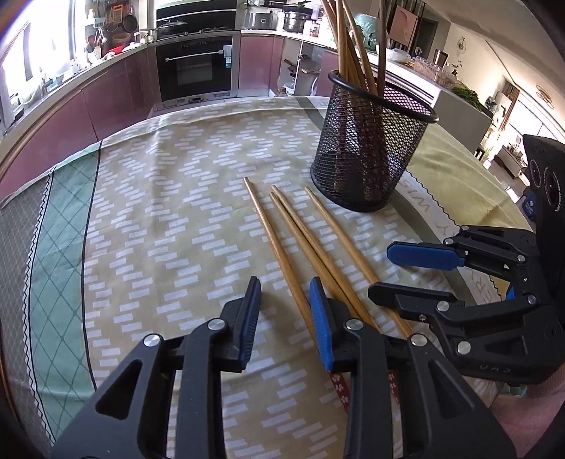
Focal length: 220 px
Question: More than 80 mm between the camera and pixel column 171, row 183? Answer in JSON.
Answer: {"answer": true}

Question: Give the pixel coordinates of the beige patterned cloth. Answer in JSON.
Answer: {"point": [169, 219]}

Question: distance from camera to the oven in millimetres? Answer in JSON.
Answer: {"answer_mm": 1574}

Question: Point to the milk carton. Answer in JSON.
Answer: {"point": null}

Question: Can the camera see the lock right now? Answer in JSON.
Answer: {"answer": false}

